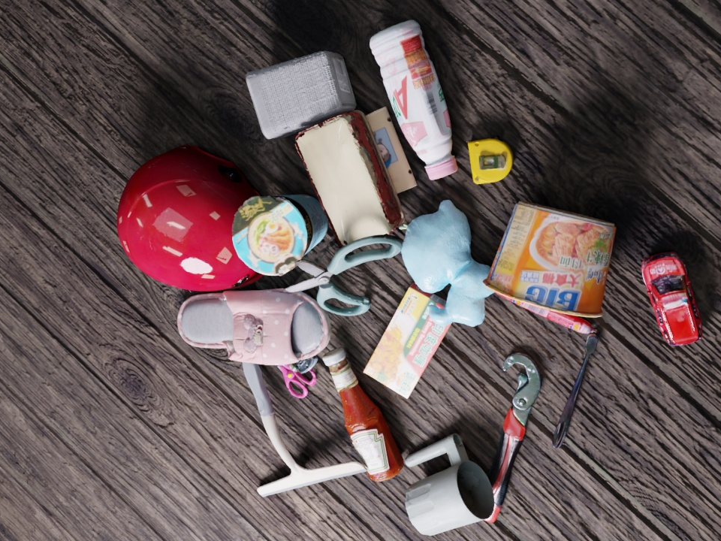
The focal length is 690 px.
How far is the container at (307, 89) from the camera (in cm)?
92.1
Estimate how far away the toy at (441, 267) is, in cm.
93.2
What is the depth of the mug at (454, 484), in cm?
100.6
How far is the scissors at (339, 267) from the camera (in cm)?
94.1
